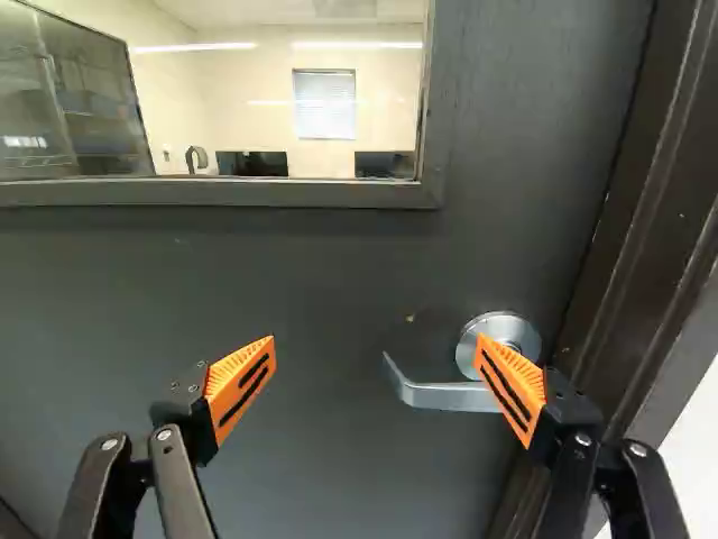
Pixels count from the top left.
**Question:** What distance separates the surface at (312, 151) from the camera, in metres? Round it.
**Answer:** Roughly 0.22 metres from the viewpoint.

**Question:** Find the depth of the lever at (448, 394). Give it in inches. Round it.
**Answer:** About 8 inches.

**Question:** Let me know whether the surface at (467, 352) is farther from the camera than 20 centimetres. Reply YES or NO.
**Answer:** YES.

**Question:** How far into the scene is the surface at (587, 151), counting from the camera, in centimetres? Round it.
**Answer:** 21 centimetres from the camera.

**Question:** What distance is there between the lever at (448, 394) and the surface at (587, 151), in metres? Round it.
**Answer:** Approximately 0.22 metres.

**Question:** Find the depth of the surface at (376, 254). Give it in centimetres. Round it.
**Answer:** Depth: 24 centimetres.

